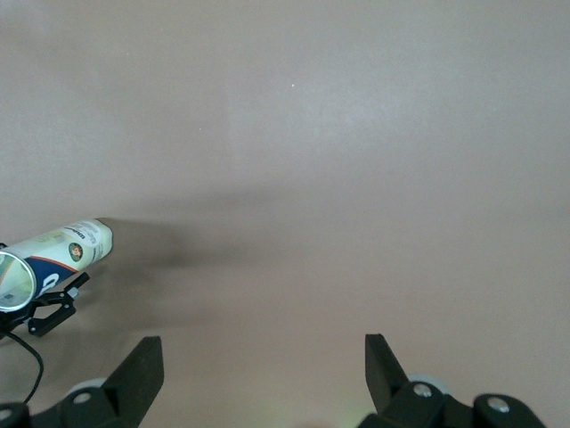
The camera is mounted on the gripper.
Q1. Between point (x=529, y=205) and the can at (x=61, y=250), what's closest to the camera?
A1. The can at (x=61, y=250).

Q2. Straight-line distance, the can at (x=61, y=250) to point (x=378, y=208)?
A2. Approx. 0.492 metres.

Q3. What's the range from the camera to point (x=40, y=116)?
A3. Approx. 0.572 metres.

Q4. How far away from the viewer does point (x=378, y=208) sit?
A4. Approx. 0.602 metres.

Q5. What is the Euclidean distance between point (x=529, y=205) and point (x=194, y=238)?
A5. Approx. 0.594 metres.

